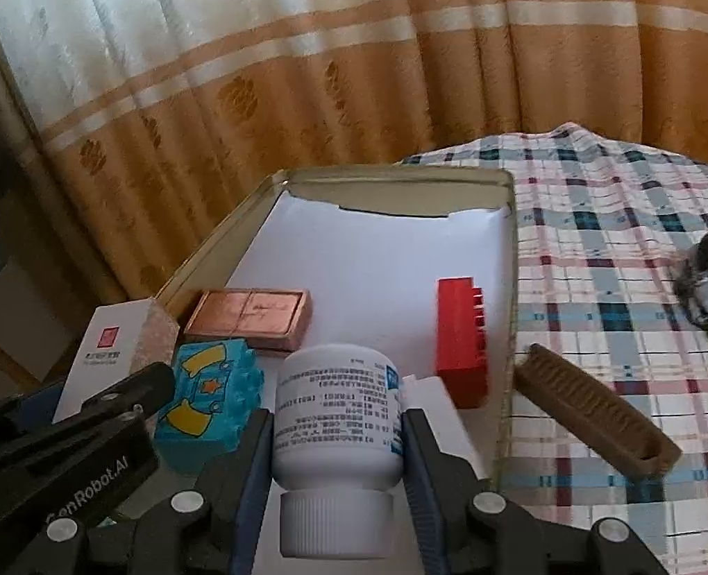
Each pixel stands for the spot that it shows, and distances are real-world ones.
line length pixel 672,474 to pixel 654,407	4.0 cm
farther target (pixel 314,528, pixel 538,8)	pixel 538,8
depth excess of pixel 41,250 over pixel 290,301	74.0 cm
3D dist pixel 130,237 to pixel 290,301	83.0 cm
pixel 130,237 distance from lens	91.2 cm
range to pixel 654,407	17.4 cm
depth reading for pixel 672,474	14.4 cm
